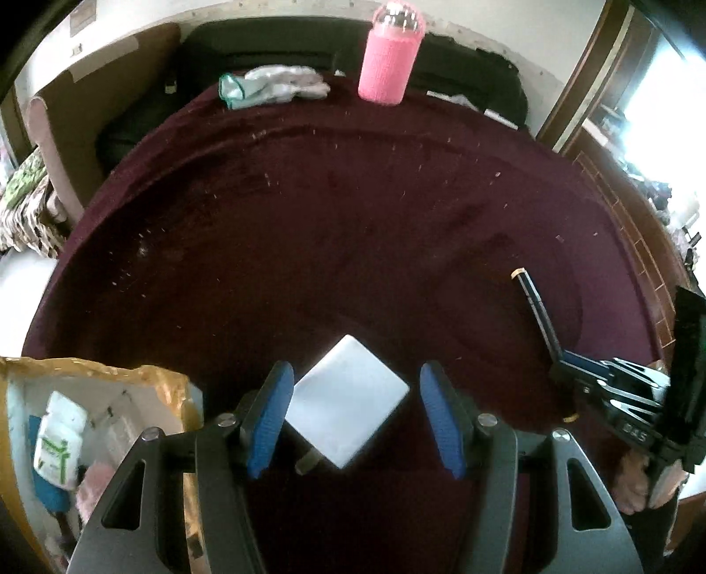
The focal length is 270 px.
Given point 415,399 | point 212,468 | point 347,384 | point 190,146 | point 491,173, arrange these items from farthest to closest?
point 491,173 > point 190,146 > point 415,399 > point 347,384 > point 212,468

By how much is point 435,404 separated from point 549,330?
167 mm

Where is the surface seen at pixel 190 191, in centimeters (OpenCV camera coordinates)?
(-15.4, -10.1, 20.6)

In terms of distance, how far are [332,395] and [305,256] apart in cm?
10.8

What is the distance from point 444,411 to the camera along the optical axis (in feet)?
0.283

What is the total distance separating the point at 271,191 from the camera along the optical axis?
0.737 feet

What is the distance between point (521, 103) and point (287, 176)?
1.528m

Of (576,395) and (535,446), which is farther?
(576,395)

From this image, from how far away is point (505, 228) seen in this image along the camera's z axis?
26.6 centimetres

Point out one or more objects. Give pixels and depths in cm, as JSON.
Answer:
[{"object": "white charger", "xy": [349, 398], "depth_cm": 13.4}]

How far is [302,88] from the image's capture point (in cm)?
31.4

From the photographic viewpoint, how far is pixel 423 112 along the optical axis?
37.4 cm

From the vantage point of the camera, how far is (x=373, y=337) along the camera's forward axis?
0.589 feet

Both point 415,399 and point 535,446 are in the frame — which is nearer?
point 535,446

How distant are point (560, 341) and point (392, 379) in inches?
7.64

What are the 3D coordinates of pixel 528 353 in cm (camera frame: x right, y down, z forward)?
(15.0, 4.7, 19.6)

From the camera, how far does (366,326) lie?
18.3cm

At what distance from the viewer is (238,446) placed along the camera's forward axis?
6.9cm
